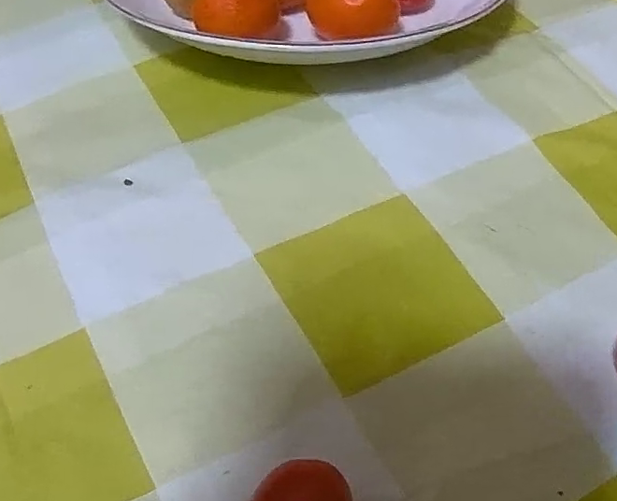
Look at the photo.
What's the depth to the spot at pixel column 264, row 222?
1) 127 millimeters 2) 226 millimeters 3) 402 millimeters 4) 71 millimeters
2) 226 millimeters
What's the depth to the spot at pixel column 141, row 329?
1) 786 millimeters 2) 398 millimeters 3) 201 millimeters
3) 201 millimeters
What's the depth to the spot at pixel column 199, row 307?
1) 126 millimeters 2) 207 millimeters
2) 207 millimeters
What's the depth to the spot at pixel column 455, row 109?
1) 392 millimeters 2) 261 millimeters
2) 261 millimeters
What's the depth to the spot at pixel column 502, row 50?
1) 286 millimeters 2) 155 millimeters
1) 286 millimeters
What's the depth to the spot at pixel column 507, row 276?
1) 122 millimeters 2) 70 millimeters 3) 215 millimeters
3) 215 millimeters
